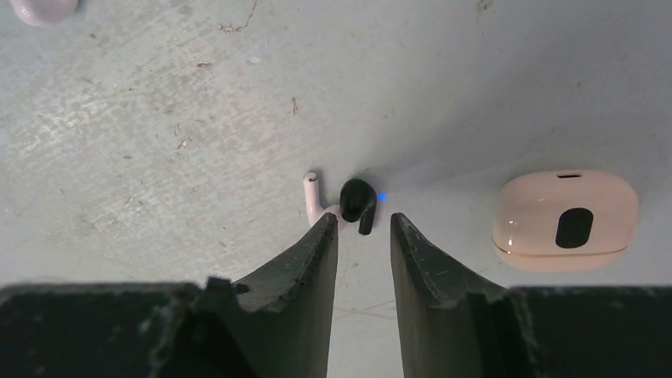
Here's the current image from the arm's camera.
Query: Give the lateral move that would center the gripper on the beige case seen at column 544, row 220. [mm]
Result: Right 70 mm.
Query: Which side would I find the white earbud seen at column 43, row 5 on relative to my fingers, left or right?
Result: Left.
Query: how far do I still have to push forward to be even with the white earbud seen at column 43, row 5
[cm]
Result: 4.1 cm.
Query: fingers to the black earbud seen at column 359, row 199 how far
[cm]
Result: 0.9 cm.
